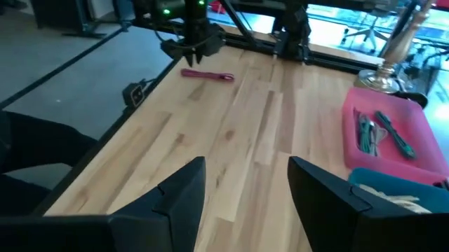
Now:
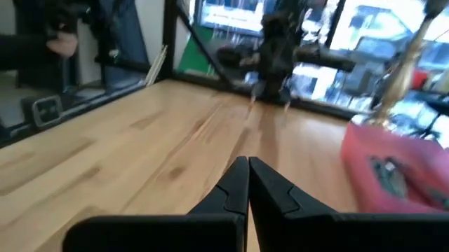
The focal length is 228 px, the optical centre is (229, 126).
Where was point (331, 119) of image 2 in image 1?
[341, 73]
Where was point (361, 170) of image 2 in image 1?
[349, 130]
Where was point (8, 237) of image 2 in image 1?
[159, 177]
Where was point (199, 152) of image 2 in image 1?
[240, 118]
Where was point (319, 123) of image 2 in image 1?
[330, 79]
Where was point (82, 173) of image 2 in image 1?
[175, 139]
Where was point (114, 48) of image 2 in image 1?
[147, 12]
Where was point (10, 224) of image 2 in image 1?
[156, 171]
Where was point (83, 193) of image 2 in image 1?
[181, 152]
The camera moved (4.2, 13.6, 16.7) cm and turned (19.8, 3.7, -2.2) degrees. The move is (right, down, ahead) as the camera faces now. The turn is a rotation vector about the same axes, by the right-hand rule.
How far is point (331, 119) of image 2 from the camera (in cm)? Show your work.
Match in image 1: (341, 73)
Lens distortion: small
With the camera's turn undone = (341, 73) rotated by (-19.8, -3.7, 2.2) degrees = (322, 157)
Shift in y = 157 − 119 = 38 px
Pixels from centre = 157 − 126 = 31 px
Depth = (focal length × move down − pixels from centre × move ahead) / shift = (228 × 13.6 − 31 × 16.7) / 38 = (3100.8 − 517.7) / 38 = 2583.1 / 38 = 68.0 cm
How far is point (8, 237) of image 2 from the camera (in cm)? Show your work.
Match in image 1: (159, 177)
Lens distortion: small
With the camera's turn undone = (159, 177) rotated by (-19.8, -3.7, 2.2) degrees = (126, 270)
Shift in x = 126 − 8 = 118 px
Pixels from centre = 126 − 229 = -103 px
Depth = (focal length × move right − pixels from centre × move ahead) / shift = (228 × 4.2 − (-103) × 16.7) / 118 = (957.6 − (-1720.1)) / 118 = 2677.7 / 118 = 22.7 cm
